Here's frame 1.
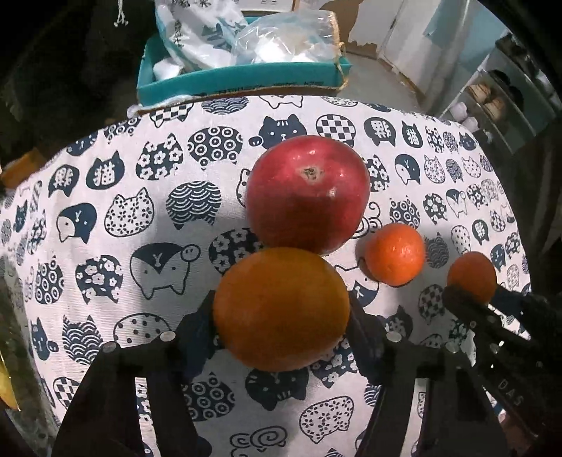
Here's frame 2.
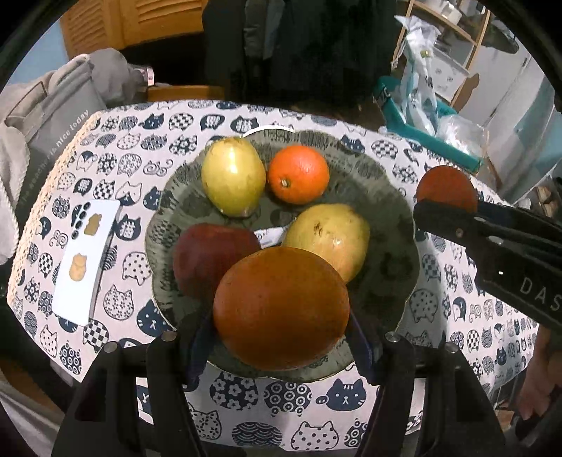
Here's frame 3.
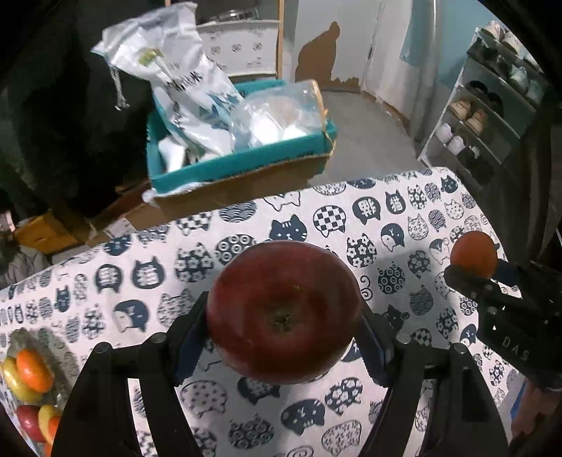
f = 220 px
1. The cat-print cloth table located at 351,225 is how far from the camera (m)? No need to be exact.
0.24
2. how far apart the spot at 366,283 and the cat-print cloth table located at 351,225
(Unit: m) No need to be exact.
0.07
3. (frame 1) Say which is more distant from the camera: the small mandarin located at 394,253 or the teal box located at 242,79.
teal box
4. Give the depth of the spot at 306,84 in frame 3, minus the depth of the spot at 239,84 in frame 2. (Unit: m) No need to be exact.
-0.26
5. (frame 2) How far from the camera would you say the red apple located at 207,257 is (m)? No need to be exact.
0.15
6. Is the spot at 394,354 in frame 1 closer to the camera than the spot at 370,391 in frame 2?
Yes.
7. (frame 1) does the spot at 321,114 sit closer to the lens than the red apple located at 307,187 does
No.
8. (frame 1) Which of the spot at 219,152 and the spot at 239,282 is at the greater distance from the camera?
spot at 219,152
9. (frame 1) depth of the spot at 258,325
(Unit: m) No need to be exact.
0.08
